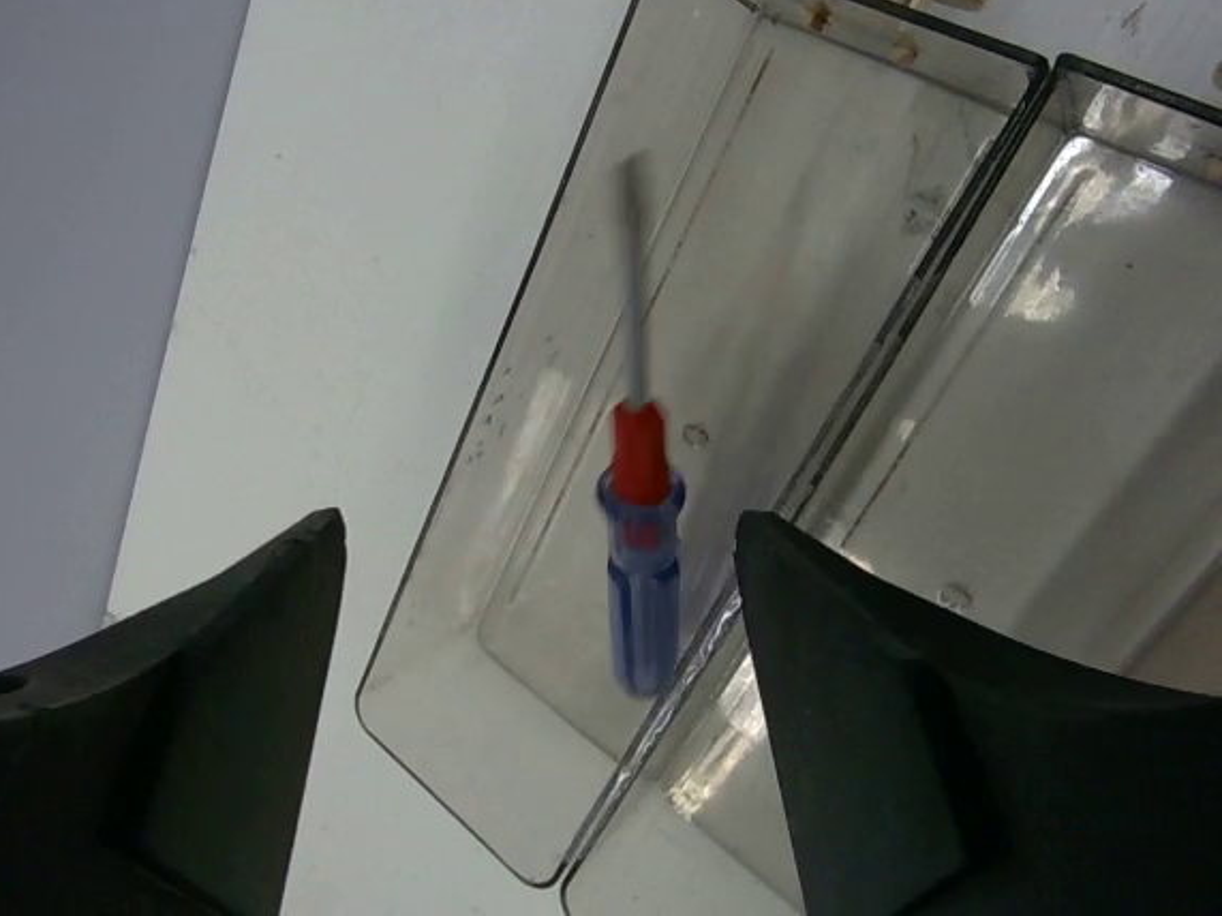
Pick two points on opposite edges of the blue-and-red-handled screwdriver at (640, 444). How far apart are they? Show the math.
Physical span ≈ 14.5 cm
Edge pixels: (640, 155), (640, 694)
Span in the image = 694 − 155 = 539 px
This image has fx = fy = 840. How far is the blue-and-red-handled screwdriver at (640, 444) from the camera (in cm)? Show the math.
Distance from the camera = focal length × physical span / span in the image = 840 × 14.5 / 539 = 22.6 cm
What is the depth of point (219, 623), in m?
0.096
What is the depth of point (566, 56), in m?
0.250
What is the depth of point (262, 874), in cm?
10.8
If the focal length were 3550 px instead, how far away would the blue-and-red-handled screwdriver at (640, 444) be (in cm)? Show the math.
Distance from the camera = focal length × physical span / span in the image = 3550 × 14.5 / 539 = 95.5 cm
